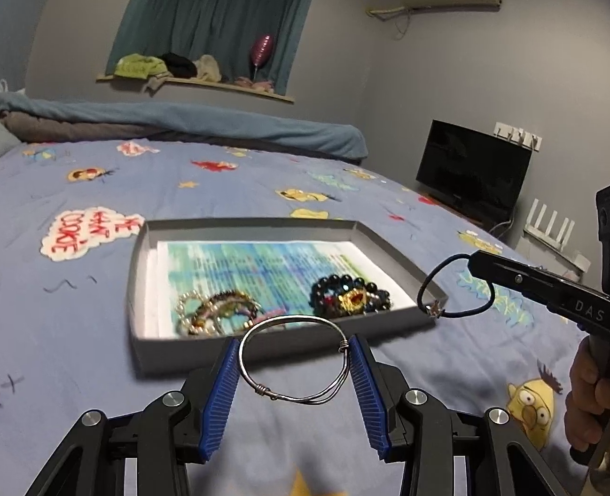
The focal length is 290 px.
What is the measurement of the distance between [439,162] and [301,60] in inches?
56.80

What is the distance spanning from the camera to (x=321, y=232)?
405 mm

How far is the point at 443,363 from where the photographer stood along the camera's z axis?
0.230 meters

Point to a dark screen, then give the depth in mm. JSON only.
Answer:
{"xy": [475, 168], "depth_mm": 1404}

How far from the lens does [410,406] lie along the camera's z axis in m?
0.069

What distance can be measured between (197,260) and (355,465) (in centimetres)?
25.2

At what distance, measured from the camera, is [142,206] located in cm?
40.2

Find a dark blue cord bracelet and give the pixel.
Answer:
[426, 286]

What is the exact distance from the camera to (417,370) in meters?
0.217

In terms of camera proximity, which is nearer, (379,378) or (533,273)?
(379,378)

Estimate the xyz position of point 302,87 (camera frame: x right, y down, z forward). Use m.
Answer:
(-0.013, -1.390, 2.233)

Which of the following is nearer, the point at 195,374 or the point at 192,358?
the point at 195,374

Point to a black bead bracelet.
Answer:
[351,292]

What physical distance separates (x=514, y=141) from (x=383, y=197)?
1236 millimetres

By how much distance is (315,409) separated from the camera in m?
0.168

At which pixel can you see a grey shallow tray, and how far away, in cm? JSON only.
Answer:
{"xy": [183, 353], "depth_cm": 16.3}

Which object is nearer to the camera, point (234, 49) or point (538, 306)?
point (538, 306)

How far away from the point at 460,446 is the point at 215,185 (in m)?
0.602

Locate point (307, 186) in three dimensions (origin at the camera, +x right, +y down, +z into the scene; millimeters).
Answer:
(7, -158, 732)

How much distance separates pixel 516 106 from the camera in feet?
4.141

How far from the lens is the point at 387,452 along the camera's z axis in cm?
6.0

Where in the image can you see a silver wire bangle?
(283, 320)
